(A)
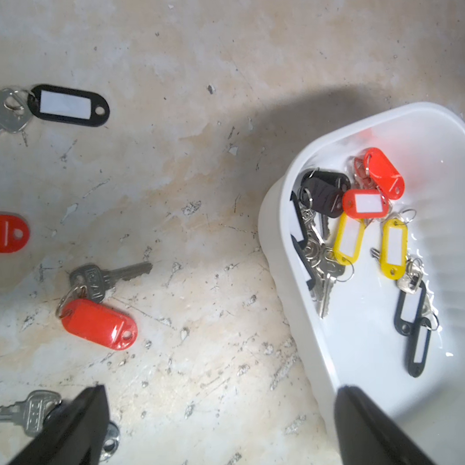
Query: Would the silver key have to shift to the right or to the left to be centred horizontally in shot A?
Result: right
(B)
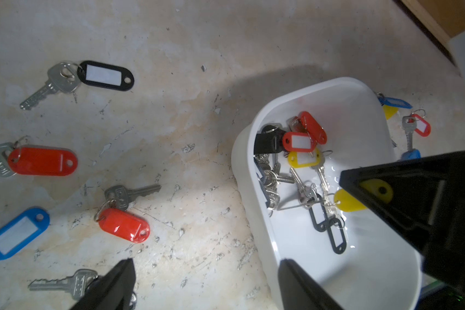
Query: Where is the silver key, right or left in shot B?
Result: left
